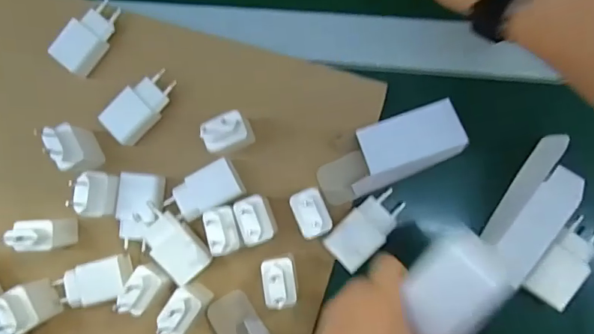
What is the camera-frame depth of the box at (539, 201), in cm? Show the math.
Opposite edges: (568, 138), (495, 248)
True size across the line of sight ~ 11.8 cm
Apparent size = sqrt((568 - 495)**2 + (248 - 138)**2) = 132 px
Focal length ~ 460 px
Distance from the camera = focal length * true size / apparent size = 460 * 11.8 / 132 = 41.1 cm
